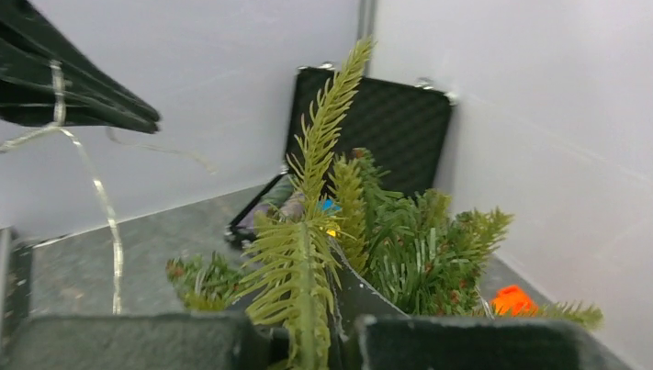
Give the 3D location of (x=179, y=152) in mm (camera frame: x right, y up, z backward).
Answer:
(-291, 63, -780)

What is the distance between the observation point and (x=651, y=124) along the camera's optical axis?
1.506 ft

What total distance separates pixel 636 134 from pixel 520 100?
158 mm

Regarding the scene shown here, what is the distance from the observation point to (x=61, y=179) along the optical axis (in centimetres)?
69.5

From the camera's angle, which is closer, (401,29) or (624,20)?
(624,20)

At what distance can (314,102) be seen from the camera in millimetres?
765

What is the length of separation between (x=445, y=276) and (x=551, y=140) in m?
0.477

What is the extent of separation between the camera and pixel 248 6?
0.707m

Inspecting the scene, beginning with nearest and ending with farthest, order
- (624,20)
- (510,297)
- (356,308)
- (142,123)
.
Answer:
(356,308) → (142,123) → (624,20) → (510,297)

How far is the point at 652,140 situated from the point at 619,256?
0.510ft

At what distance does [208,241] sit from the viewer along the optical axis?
0.685 metres

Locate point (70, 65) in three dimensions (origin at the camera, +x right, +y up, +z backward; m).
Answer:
(-0.126, 0.059, -0.193)

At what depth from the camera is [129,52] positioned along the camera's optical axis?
0.647 meters

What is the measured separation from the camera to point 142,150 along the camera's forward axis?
0.741 meters

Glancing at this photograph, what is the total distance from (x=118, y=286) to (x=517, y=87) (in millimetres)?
666

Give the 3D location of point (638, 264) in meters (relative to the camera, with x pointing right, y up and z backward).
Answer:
(0.394, -0.101, -0.501)

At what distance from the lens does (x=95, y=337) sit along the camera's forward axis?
32 millimetres

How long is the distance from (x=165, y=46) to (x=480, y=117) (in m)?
0.540

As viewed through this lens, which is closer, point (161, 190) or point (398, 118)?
point (398, 118)

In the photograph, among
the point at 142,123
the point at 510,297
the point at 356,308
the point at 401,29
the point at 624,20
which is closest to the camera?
the point at 356,308

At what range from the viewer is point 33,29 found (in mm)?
180

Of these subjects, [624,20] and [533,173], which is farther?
[533,173]
